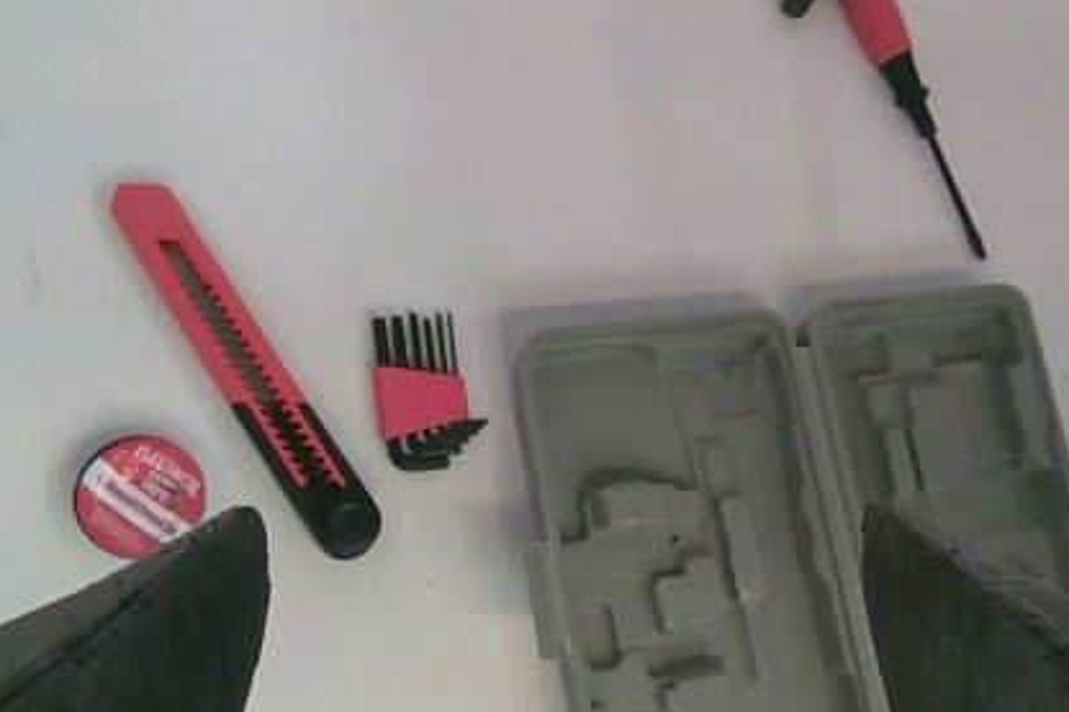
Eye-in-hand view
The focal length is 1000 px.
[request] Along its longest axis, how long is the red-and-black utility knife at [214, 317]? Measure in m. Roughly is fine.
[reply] approx. 0.16 metres
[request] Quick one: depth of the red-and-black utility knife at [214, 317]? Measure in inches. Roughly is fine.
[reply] approx. 14 inches
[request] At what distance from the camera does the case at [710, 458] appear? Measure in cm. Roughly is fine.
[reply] approx. 41 centimetres
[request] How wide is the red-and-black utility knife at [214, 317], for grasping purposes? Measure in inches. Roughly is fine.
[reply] approx. 1 inch
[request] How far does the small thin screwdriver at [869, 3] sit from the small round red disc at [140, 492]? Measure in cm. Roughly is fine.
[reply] approx. 40 centimetres
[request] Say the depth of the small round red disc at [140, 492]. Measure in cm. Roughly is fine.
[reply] approx. 34 centimetres
